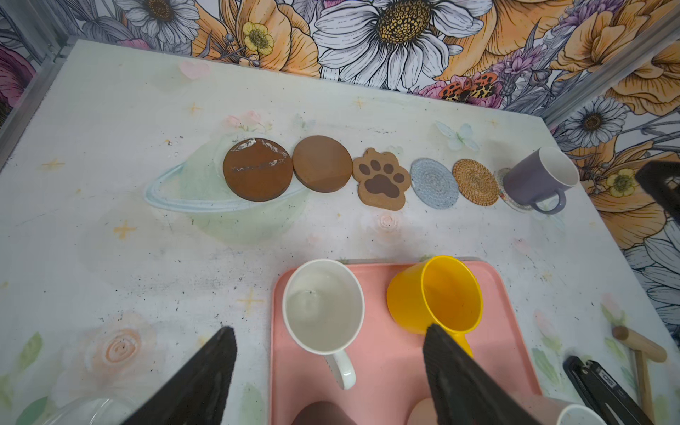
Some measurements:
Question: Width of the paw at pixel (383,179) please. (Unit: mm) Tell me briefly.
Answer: Edge to edge, the paw at pixel (383,179) spans 113mm.

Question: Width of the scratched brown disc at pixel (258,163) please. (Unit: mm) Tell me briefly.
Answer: Edge to edge, the scratched brown disc at pixel (258,163) spans 108mm.

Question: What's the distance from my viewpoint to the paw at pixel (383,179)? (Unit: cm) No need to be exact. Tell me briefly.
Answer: From where the picture was taken, the paw at pixel (383,179) is about 45cm away.

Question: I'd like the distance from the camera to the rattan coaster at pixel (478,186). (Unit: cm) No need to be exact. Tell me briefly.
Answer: The depth of the rattan coaster at pixel (478,186) is 50cm.

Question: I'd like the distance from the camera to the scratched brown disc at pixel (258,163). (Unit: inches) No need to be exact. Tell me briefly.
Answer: Along the camera's viewing axis, the scratched brown disc at pixel (258,163) is 15in out.

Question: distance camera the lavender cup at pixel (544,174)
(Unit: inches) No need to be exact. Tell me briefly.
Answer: The depth of the lavender cup at pixel (544,174) is 17in.

